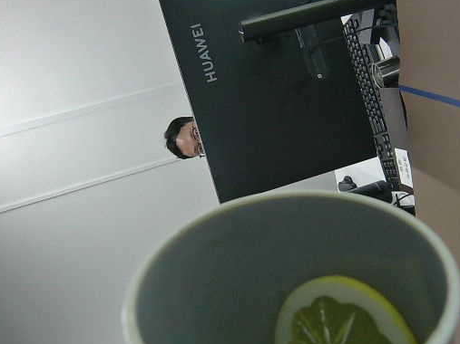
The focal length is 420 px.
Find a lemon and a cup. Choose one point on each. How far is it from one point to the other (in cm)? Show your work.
Lemon: pixel (338, 329), depth ≈ 13.6 cm
Cup: pixel (204, 301), depth ≈ 14.0 cm
Gap in the image plane ≈ 4.5 cm
Depth gap = 14.0 − 13.6 = 0.4 cm
Total distance = √(gap in the image plane² + depth gap²) = √(4.5² + 0.4²) = 4.5 cm
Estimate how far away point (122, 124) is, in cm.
243.4
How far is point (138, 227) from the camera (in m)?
2.583
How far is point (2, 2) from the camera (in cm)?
216.3
